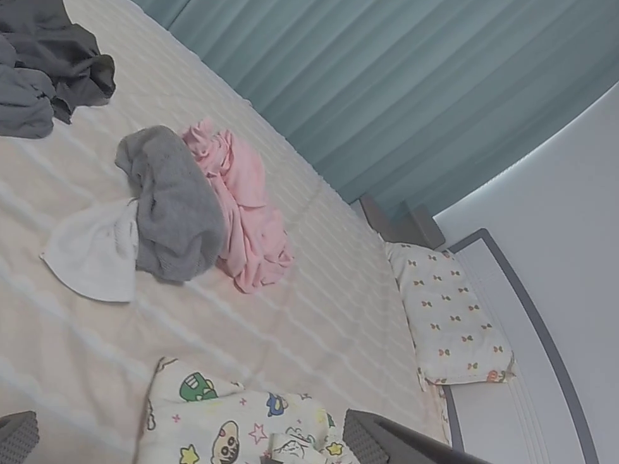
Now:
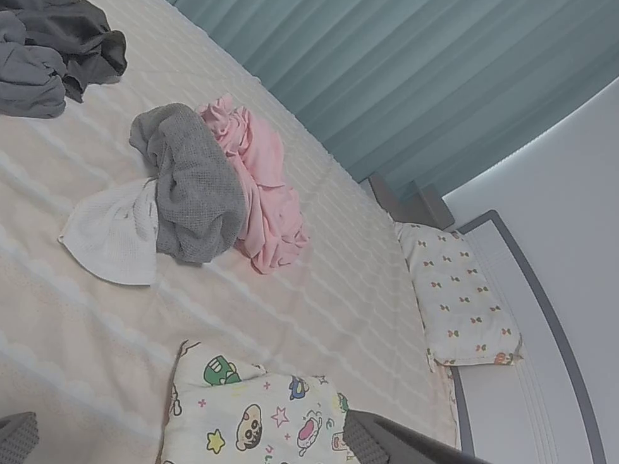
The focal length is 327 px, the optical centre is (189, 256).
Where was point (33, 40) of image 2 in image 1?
[23, 63]
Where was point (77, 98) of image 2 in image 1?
[65, 119]
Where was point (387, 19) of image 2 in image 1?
[377, 41]
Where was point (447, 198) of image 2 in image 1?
[438, 218]
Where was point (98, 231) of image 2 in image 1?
[79, 249]
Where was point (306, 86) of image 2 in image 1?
[298, 109]
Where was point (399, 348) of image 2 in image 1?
[388, 366]
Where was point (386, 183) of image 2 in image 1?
[377, 204]
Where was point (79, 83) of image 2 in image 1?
[67, 105]
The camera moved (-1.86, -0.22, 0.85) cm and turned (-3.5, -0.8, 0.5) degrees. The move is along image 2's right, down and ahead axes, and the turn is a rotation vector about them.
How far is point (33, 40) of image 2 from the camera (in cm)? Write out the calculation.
Same point in image 1: (23, 63)
Lens distortion: too large to triangulate
Depth by eye ≈ 34.6 cm
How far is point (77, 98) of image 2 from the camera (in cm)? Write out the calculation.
Same point in image 1: (65, 119)
Lens distortion: too large to triangulate
Depth by eye ≈ 43.3 cm
